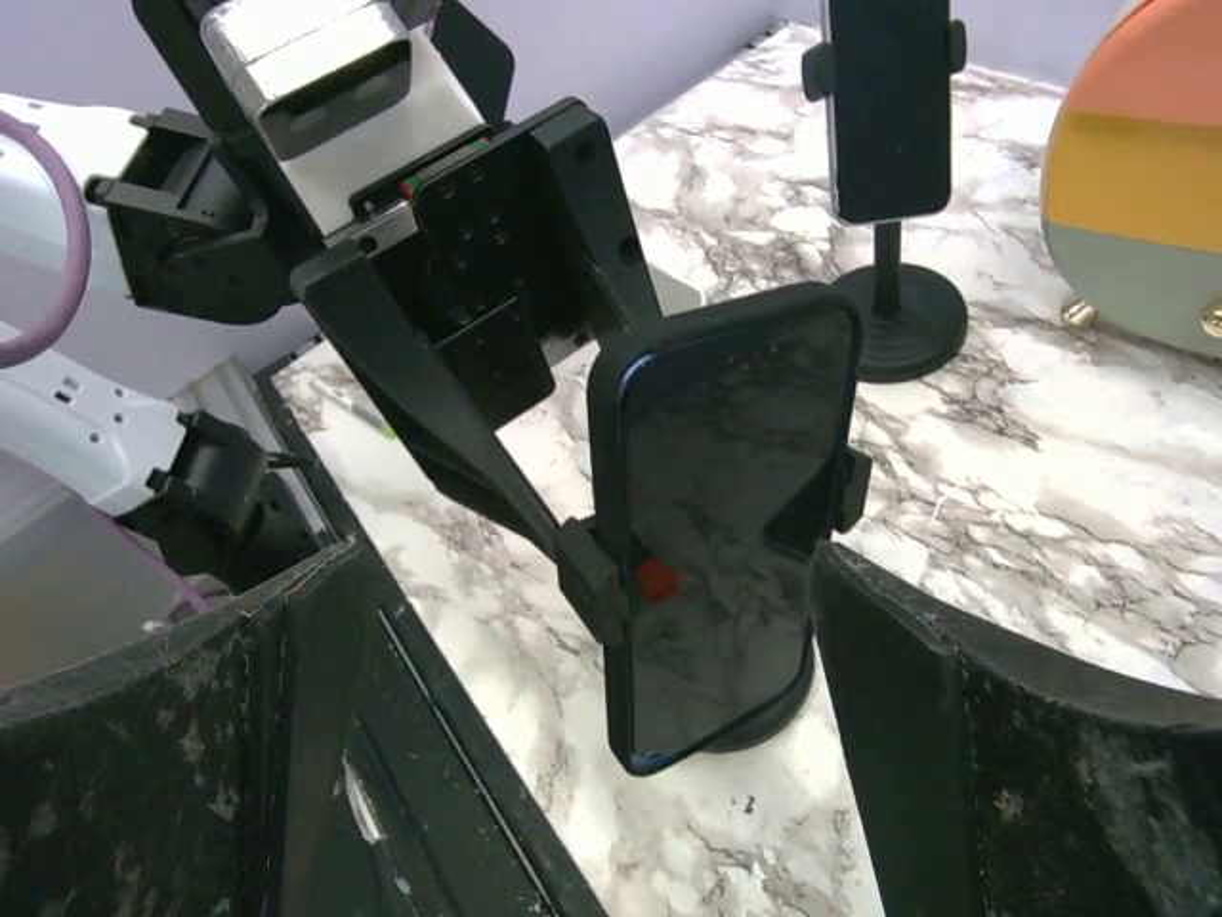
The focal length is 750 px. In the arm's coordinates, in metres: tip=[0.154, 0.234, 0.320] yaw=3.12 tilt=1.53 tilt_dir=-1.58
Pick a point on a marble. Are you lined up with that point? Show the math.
Marble: pixel (1045, 497)
Where the gripper would land if lowered straight down: (758, 855)
Gap right in the image ≈ 0.198 m
Gap up in the image ≈ 0.185 m
Image right, in the arm's axes = (cos(yaw), sin(yaw)) = (cos(3.12), sin(3.12)) = (-1.000, 0.022)
Image up, in the arm's axes = (-sin(yaw), cos(yaw)) = (-0.022, -1.000)
Move = gap right × image right + gap up × image up = 0.198 × (-1.000, 0.022) + 0.185 × (-0.022, -1.000) = (-0.202, -0.181) m
Goal = tip + move = (0.154, 0.234) + (-0.202, -0.181) = (-0.048, 0.053) m
Length of the move = √((-0.202)² + (-0.181)²) = 0.271 m
Lined up (within 0.02 m)? 0.271 ≥ 0.02, so no
